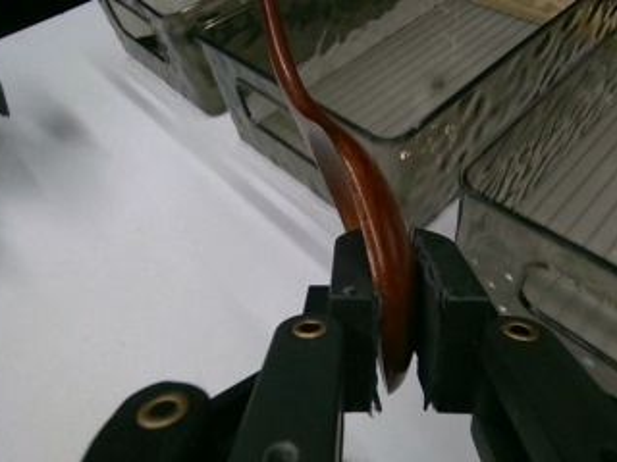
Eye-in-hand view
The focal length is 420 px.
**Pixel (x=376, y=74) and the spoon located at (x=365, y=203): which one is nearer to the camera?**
The spoon located at (x=365, y=203) is in front.

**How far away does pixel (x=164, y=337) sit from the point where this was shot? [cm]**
I'd say 21.6 cm.

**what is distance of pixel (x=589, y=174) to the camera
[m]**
Pixel (x=589, y=174) sits about 0.221 m away.

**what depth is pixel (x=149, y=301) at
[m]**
0.231 m or so.

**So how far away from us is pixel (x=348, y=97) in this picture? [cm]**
Pixel (x=348, y=97) sits about 30.3 cm away.

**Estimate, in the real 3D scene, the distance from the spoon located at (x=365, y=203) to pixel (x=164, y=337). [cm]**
Estimated: 16.4 cm.

